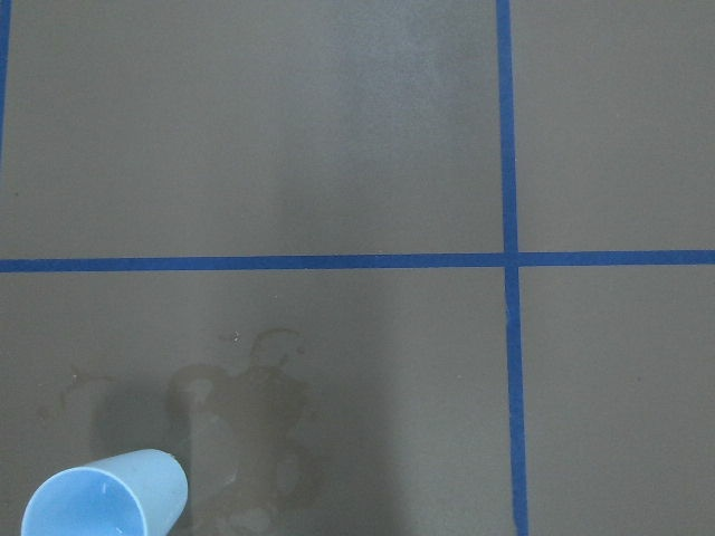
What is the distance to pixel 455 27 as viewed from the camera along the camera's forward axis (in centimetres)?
38.2

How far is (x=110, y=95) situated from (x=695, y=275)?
0.451 meters

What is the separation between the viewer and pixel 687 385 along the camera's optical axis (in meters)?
0.348

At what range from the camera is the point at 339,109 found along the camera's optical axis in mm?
385

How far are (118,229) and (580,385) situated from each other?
356 mm

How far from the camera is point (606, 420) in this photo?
1.153 ft

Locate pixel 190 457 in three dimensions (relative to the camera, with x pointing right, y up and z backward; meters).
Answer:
(-0.122, -0.139, -0.375)

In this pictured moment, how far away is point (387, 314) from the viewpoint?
1.215 ft

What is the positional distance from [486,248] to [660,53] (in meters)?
0.187

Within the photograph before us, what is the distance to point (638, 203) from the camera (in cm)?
36.0

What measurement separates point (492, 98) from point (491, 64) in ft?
0.086

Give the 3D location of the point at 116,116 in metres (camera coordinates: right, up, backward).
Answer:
(-0.188, 0.117, -0.401)

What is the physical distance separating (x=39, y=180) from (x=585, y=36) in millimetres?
428

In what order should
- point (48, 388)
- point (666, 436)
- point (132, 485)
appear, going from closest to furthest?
point (132, 485) → point (666, 436) → point (48, 388)

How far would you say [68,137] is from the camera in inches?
15.90

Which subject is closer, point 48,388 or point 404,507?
point 404,507

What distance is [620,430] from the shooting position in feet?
1.148

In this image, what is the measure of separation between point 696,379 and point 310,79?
0.346 metres

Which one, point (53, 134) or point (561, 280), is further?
point (53, 134)

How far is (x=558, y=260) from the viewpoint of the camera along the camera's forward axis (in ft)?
1.190

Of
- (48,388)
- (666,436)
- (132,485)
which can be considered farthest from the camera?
(48,388)

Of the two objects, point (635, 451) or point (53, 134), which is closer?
point (635, 451)

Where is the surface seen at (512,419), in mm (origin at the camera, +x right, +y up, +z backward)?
(107, -106, -357)
